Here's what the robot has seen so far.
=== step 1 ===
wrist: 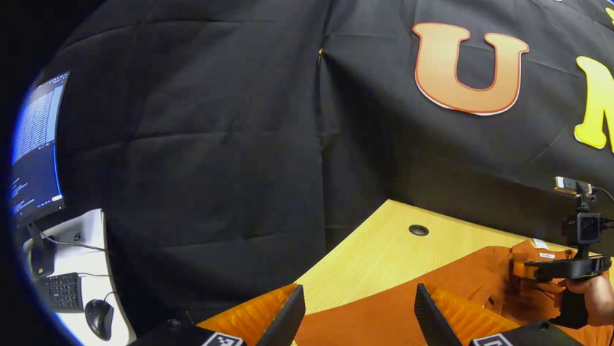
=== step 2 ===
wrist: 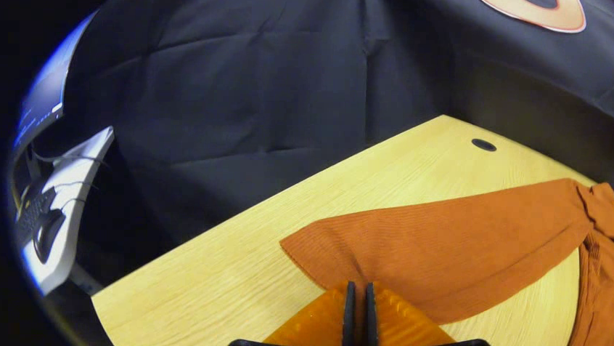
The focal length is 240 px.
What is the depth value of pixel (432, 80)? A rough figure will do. About 0.48 meters.
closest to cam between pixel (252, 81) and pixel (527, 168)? Pixel (527, 168).
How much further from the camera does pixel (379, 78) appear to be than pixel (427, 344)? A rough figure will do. About 0.50 meters.
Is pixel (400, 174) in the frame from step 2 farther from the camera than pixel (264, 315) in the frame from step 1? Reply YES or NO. YES.
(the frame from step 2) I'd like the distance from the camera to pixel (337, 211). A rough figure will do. About 0.21 meters.
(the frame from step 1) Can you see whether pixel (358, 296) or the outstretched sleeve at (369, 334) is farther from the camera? Pixel (358, 296).
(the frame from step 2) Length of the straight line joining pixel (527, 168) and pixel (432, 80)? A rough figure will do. About 0.34 meters.
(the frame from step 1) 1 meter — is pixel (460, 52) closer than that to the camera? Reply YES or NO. YES.
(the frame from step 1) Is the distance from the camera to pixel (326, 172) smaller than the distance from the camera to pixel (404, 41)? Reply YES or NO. NO.
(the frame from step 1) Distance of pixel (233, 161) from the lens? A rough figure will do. About 0.64 meters.
